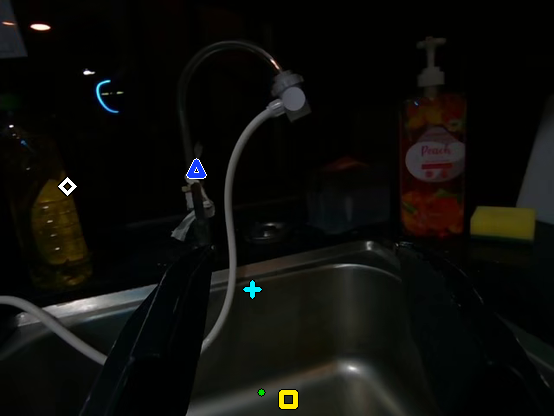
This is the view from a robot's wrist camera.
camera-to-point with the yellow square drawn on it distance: 49.5 cm.
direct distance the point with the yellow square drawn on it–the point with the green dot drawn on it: 4.0 cm.
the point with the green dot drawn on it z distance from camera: 49.9 cm.
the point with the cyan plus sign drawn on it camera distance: 49.2 cm.
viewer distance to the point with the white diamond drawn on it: 45.9 cm.
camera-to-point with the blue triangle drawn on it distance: 50.4 cm.
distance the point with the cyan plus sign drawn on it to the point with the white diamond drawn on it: 28.3 cm.
